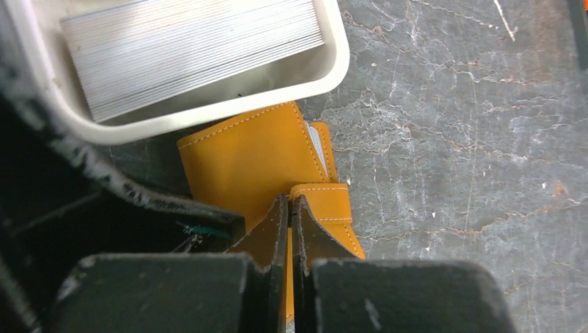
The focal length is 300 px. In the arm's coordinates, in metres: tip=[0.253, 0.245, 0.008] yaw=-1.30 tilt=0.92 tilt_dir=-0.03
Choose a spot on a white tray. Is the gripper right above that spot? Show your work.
White tray: at (307, 74)
Going straight down, the gripper lands at: (278, 197)
Error right in the picture ≈ -0.003 m
Error up in the picture ≈ 0.055 m
Picture right, in the arm's axes = (cos(yaw), sin(yaw)) = (cos(-1.30), sin(-1.30)) = (0.267, -0.964)
Picture up, in the arm's axes = (-sin(yaw), cos(yaw)) = (0.964, 0.267)
Move = error right * picture right + error up * picture up = -0.003 * (0.267, -0.964) + 0.055 * (0.964, 0.267) = (0.052, 0.018) m
New position = tip + move = (0.253, 0.245) + (0.052, 0.018) = (0.305, 0.263) m
Length of the move = sqrt(0.052^2 + 0.018^2) = 0.055 m
Lined up (within 0.02 m)? 0.055 >= 0.02, so no
